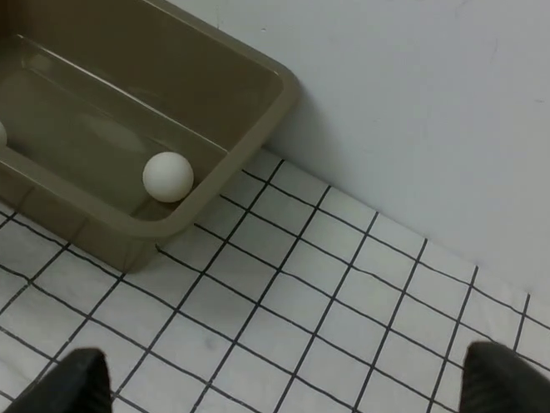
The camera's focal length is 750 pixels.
depth to point (10, 392)	47.7cm.
nearest to cam (point (179, 386)|point (314, 240))	Point (179, 386).
point (224, 335) z-depth	54.5cm.
point (198, 13) depth value	63.3cm.
